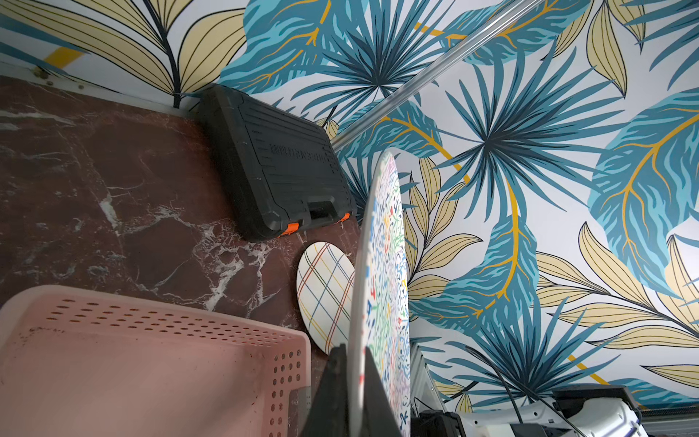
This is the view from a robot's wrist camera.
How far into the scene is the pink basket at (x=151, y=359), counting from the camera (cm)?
around 27.8 cm
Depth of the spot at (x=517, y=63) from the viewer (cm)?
around 65.8 cm
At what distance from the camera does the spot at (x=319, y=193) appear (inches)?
around 22.7 in
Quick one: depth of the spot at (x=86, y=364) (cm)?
around 23.8 cm
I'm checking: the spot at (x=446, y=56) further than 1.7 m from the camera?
no
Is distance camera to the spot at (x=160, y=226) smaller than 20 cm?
no
